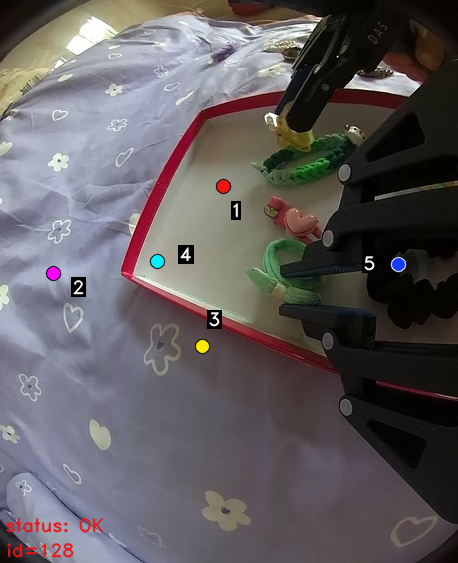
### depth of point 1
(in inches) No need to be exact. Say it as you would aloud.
seven inches

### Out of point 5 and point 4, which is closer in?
point 5

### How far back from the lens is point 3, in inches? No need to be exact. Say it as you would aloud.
six inches

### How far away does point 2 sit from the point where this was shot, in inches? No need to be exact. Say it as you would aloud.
nine inches

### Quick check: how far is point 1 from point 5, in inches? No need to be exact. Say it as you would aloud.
six inches

